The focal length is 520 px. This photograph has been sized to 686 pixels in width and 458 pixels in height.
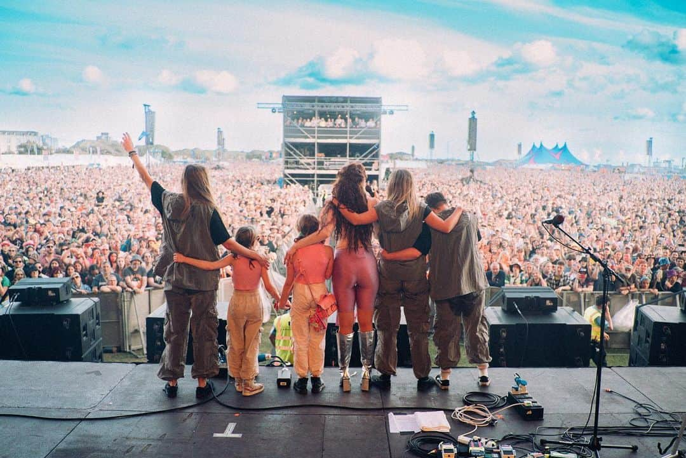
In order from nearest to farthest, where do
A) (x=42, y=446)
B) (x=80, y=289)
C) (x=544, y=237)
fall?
(x=42, y=446) → (x=80, y=289) → (x=544, y=237)

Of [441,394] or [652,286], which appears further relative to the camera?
[652,286]

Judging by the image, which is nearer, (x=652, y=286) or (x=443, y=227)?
(x=443, y=227)

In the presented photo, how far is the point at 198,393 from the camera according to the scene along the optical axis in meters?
2.96

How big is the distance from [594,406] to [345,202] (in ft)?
5.76

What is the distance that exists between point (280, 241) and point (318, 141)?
5.89 feet

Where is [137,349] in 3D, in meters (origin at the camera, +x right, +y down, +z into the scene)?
(-1.96, 1.15, 5.01)

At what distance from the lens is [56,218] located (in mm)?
7496

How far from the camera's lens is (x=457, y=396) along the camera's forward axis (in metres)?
2.99

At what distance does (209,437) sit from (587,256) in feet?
15.9

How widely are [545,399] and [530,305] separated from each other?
0.98 metres

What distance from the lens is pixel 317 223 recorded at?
9.55ft

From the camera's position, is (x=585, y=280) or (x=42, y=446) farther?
(x=585, y=280)

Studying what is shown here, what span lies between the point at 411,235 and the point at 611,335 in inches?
130

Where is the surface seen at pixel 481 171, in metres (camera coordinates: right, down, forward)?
(2.14, -0.90, 8.12)

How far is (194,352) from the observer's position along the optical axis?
9.70 ft

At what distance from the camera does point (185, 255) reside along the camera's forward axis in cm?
288

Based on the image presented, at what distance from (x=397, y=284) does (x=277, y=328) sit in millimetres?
1391

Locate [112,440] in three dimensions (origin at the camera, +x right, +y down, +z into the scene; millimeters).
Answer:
(-1088, 997, 2469)

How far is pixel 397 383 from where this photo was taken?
317cm

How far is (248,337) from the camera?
2926mm

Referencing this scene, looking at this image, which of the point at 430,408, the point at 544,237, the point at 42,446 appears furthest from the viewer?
the point at 544,237

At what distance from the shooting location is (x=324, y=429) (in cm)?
258
